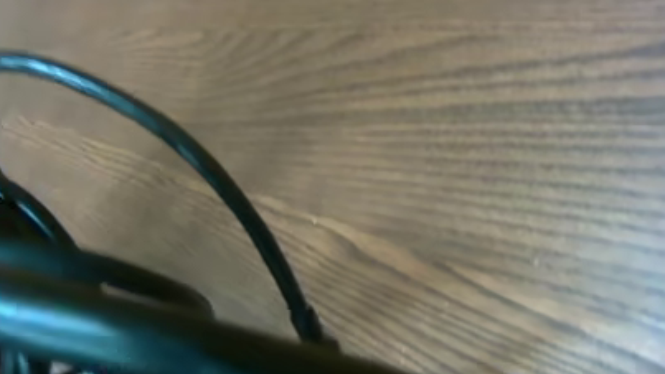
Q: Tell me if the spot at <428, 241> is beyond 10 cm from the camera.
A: yes
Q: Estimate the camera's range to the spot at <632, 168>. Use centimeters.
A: ~22.4 cm
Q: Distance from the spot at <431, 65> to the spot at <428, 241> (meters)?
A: ~0.100 m
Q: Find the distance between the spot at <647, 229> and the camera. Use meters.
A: ~0.214 m
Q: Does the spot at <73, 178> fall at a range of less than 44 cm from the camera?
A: no
